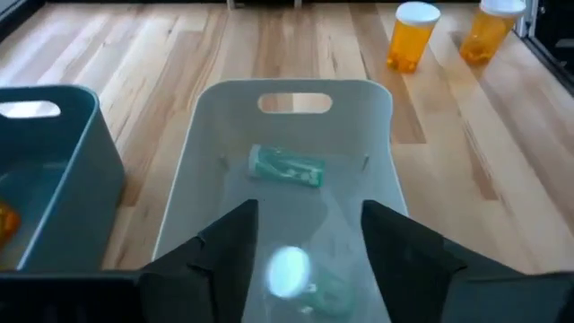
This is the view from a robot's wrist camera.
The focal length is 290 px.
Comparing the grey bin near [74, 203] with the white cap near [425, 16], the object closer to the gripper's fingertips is the grey bin.
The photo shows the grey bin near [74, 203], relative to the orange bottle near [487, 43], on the left.
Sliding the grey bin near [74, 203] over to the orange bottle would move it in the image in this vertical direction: up.
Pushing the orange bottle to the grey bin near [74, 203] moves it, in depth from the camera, closer
